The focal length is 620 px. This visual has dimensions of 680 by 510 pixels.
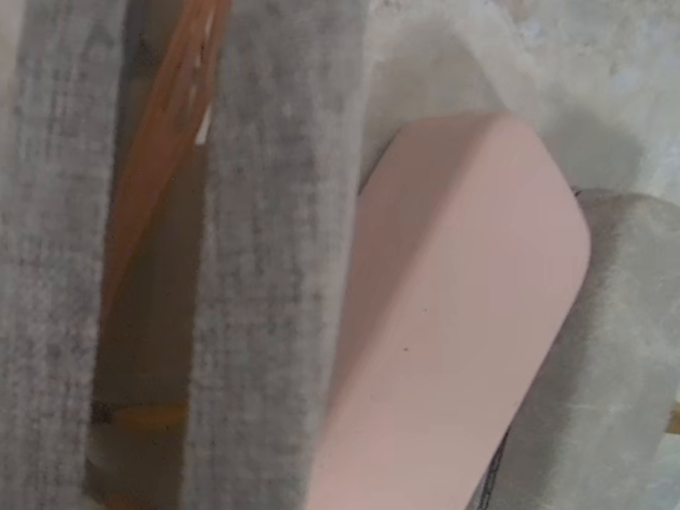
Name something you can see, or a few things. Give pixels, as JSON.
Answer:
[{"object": "grey fabric glasses case", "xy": [53, 300]}]

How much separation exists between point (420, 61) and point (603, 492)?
146mm

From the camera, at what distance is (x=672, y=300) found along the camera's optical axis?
0.249m

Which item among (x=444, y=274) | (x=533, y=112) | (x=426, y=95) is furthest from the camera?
(x=533, y=112)

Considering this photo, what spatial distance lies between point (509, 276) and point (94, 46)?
151 mm

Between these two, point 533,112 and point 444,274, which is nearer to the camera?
point 444,274

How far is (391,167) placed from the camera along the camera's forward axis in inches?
7.53

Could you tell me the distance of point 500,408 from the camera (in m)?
0.202

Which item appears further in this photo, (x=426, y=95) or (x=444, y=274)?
(x=426, y=95)

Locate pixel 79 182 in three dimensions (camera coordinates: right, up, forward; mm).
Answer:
(-26, 7, 60)

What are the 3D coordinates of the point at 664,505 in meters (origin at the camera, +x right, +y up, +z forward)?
(0.147, -0.117, 0.374)

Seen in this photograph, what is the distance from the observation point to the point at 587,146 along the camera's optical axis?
10.81 inches

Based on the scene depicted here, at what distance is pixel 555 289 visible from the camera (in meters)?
0.209

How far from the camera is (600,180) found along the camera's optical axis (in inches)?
11.08

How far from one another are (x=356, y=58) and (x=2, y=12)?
0.089m

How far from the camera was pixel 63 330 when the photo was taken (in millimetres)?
59

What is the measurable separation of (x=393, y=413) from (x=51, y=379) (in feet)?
0.406

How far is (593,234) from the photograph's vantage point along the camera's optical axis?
22.4cm
